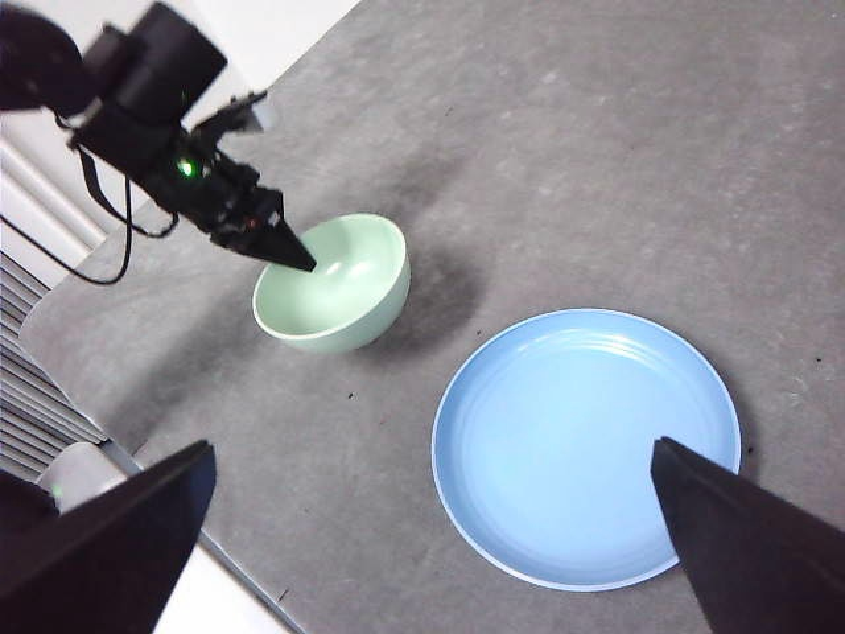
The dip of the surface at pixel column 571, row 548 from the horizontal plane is 3°.
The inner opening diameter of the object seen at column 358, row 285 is 13.2 cm.
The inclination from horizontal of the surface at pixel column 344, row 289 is 19°.
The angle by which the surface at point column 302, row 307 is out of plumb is 44°.
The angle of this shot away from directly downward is 41°.
